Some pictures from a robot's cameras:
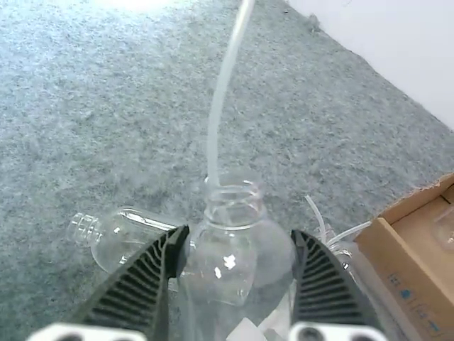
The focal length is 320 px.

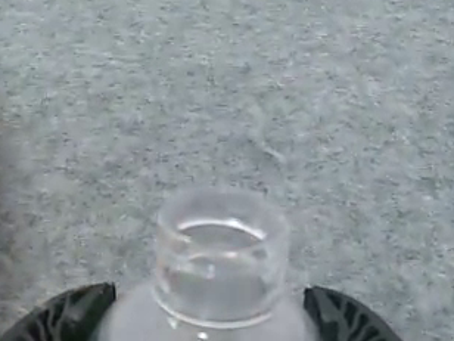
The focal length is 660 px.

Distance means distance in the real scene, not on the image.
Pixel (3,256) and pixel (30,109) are nine centimetres apart.
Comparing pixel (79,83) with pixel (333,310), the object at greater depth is pixel (79,83).
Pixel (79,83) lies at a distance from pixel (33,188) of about eight centimetres.
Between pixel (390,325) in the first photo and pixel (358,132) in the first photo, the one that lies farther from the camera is pixel (358,132) in the first photo.
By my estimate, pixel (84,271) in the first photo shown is twenty centimetres from the camera.
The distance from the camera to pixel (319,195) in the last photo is thirty-two centimetres.
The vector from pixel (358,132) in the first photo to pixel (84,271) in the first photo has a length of thirty-one centimetres.
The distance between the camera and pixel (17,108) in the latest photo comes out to thirty-five centimetres.
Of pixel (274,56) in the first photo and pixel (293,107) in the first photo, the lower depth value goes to pixel (293,107) in the first photo.
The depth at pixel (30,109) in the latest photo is thirty-five centimetres.
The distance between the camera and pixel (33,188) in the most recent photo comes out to thirty-one centimetres.
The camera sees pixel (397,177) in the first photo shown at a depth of thirty-four centimetres.
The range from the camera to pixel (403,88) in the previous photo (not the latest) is forty-six centimetres.
